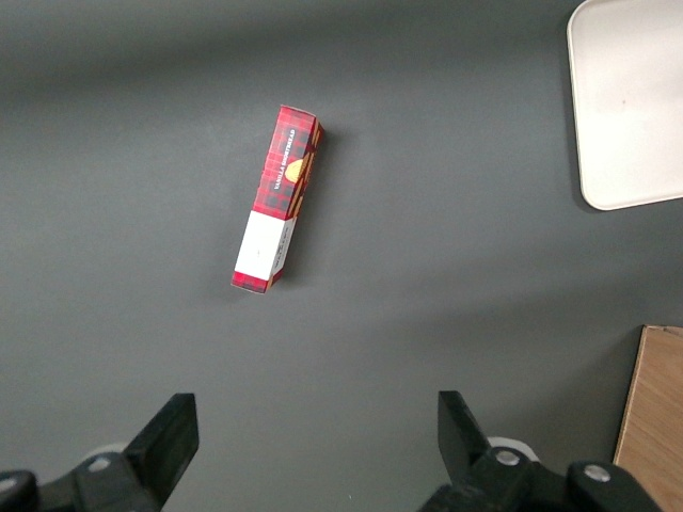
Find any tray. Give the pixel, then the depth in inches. x=631, y=106, 20.0 inches
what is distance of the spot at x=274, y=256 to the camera 18.4 inches
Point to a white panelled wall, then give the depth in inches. I can't answer that: there isn't a white panelled wall in the photo.
